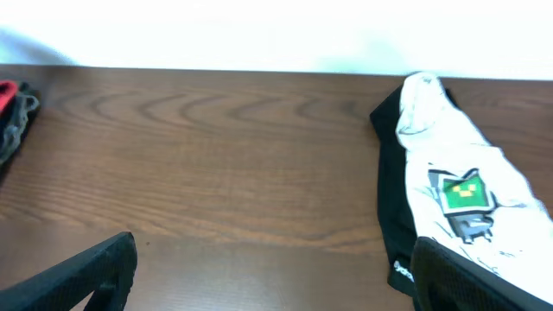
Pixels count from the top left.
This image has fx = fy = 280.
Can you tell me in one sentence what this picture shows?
Two dark gripper fingers are spread above a brown wood-grain table, with white and black fabric bearing a printed graphic on the right and a bit of dark, grey and red material at the left edge.
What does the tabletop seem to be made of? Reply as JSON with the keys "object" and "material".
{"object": "tabletop", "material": "wood or wood-look laminate"}
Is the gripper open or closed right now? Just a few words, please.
It's wide open
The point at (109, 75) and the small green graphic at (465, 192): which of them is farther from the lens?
the point at (109, 75)
